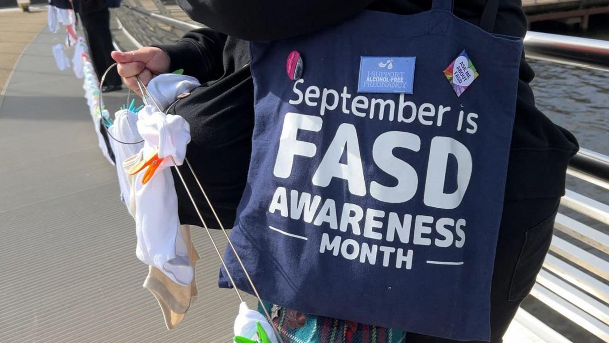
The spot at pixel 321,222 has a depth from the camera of 98.2 centimetres.
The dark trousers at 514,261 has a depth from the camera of 102.4 centimetres.
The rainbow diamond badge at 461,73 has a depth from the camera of 95.1 centimetres.
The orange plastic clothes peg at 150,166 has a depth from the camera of 112.6 centimetres.
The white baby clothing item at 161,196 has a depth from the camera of 115.3 centimetres.
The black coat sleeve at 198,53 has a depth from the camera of 127.5 centimetres.
